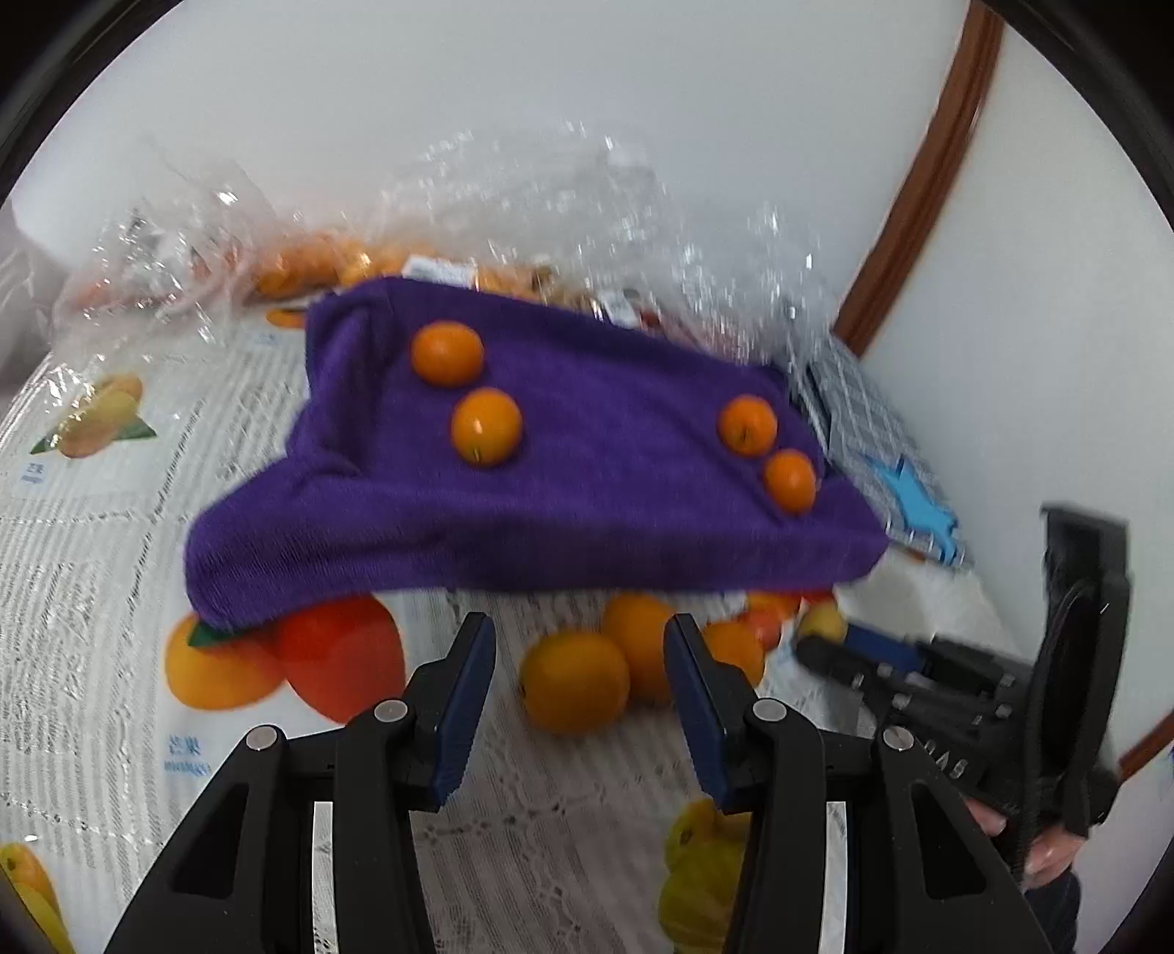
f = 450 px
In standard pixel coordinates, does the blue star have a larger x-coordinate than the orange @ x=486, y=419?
yes
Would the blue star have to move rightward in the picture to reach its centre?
no
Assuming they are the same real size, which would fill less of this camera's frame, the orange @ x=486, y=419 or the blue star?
the blue star
